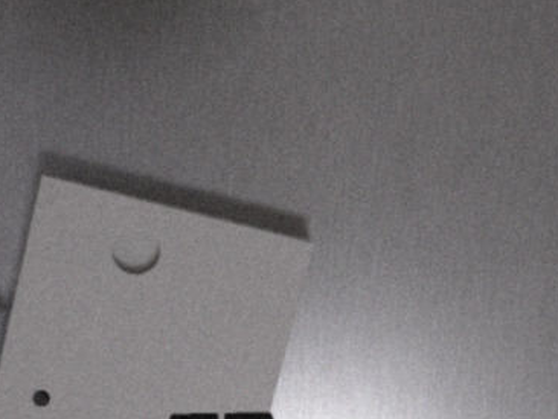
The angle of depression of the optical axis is 85°.
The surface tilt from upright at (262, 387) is 90°.
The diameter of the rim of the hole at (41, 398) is 0.006 metres.
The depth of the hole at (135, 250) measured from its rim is 0.003 metres.
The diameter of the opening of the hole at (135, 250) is 0.015 metres.
